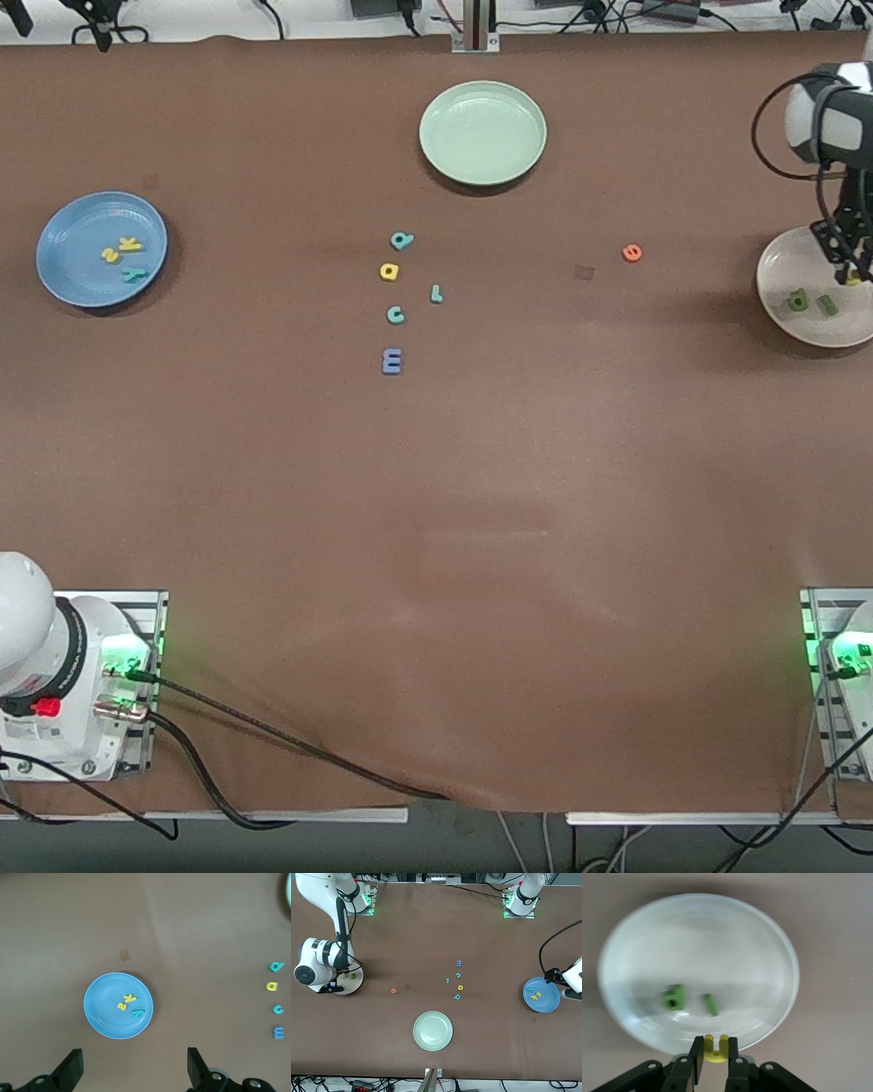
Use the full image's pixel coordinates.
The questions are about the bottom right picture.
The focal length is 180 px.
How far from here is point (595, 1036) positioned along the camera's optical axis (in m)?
0.235

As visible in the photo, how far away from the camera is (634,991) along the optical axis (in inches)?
7.56

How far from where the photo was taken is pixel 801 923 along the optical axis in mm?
180

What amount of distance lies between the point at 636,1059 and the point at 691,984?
0.167m

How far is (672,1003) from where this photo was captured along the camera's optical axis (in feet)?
0.682

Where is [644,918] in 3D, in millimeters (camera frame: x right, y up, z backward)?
(-70, 54, -147)

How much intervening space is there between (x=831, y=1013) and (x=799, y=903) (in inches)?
6.62

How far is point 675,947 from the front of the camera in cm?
17.6

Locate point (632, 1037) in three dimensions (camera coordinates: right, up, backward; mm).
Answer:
(-133, -76, -243)

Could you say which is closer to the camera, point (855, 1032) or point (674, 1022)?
point (674, 1022)

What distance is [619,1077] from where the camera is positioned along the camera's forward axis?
10.0 centimetres

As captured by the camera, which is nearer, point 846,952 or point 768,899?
point 768,899

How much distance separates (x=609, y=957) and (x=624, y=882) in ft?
0.217

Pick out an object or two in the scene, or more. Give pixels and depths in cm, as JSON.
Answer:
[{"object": "beige plate", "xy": [719, 942], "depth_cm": 17.8}]

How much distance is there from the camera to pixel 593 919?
0.524 feet

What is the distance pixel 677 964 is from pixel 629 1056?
17.7cm

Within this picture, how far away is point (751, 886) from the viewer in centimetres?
15.8

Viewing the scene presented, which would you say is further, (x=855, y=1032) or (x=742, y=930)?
(x=855, y=1032)
